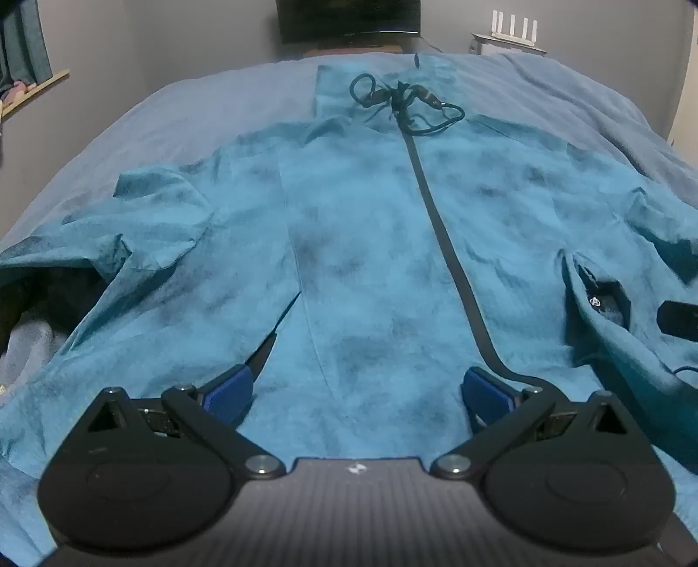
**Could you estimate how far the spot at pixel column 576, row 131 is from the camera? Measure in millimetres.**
Estimated at 467mm.

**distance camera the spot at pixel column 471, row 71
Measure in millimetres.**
That's 683mm.

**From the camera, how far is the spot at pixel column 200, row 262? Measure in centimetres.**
It's roughly 28.3cm from the lens.

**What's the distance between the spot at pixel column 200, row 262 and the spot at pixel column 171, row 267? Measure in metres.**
0.032m

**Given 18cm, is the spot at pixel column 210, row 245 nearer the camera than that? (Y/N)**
N

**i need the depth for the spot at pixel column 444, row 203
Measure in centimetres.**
Somewhere near 34.7cm.

